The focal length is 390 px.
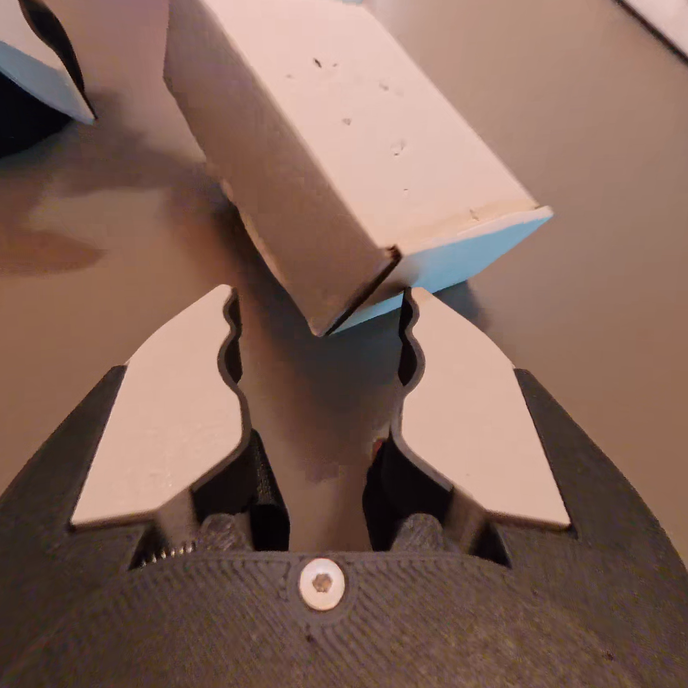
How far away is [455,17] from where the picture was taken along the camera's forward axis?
10.81 inches

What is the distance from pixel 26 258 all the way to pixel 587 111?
352mm

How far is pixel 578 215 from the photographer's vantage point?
235mm

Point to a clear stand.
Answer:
(687, 2)

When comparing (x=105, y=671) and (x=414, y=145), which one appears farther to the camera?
(x=414, y=145)

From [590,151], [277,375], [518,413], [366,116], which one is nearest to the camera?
[518,413]

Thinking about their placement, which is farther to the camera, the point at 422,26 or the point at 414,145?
the point at 422,26

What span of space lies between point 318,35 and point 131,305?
150 millimetres

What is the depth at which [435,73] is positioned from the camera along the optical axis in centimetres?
25.6

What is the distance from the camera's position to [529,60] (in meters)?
0.269

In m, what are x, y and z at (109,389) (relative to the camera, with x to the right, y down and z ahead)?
(-0.051, 0.009, 0.082)

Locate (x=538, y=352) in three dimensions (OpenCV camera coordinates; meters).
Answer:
(0.098, 0.003, 0.207)

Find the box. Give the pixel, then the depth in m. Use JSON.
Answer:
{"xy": [335, 128], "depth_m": 0.131}

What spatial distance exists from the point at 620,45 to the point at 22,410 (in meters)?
0.443

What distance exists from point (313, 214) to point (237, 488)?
9.0 cm

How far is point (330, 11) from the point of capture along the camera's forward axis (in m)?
0.169

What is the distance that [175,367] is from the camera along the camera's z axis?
89mm

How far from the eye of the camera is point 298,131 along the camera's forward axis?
123mm

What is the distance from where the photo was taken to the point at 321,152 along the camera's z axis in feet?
0.401
